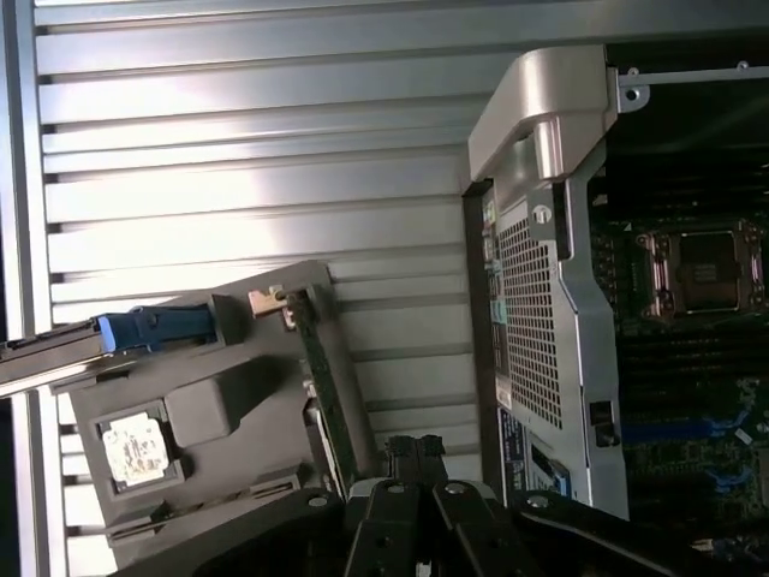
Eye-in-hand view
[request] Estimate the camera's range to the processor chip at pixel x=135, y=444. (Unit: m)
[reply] Somewhere near 0.346 metres.
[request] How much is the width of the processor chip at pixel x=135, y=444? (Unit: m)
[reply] Probably around 0.045 metres.
